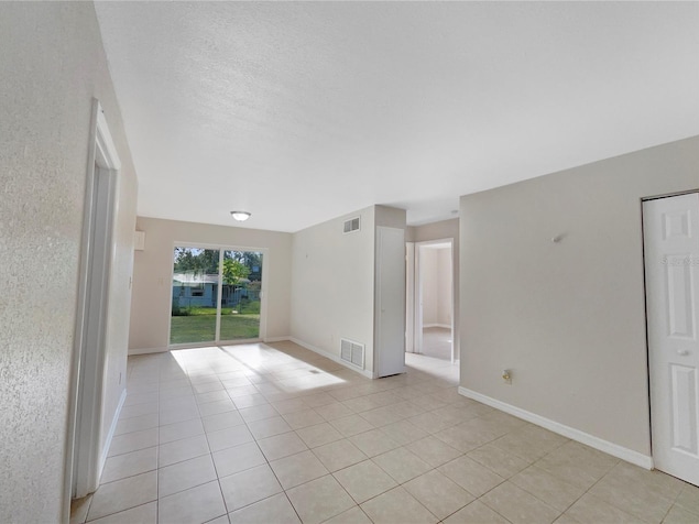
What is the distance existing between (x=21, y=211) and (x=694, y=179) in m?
3.69

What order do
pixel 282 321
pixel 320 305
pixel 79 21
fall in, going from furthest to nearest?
1. pixel 282 321
2. pixel 320 305
3. pixel 79 21

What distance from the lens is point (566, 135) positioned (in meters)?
2.34

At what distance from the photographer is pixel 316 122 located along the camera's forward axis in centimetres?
221

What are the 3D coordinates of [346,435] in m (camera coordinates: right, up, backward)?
(-0.03, -1.55, -2.78)

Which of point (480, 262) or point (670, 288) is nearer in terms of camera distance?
point (670, 288)

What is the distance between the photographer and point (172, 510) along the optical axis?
1860 millimetres

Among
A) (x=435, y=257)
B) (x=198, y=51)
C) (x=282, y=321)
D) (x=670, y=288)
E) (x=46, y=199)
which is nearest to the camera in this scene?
(x=46, y=199)

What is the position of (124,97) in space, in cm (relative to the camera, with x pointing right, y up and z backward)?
(-141, 104, -197)

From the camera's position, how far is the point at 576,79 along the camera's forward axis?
1.71 metres

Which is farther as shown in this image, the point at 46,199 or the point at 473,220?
the point at 473,220

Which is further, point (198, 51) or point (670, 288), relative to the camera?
point (670, 288)

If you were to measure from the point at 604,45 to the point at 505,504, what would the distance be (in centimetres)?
260

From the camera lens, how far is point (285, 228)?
6.70 meters

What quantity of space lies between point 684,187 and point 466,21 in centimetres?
227

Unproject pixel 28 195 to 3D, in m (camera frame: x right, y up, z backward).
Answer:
(-0.83, 0.17, -0.81)

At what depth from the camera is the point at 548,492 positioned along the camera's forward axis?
2065 mm

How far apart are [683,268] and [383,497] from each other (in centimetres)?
273

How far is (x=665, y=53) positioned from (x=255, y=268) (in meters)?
6.57

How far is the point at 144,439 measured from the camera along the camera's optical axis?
2.66 meters

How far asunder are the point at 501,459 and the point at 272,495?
1.75 meters

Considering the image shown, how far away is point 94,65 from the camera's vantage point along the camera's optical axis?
1396 millimetres

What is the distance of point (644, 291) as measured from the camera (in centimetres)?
247
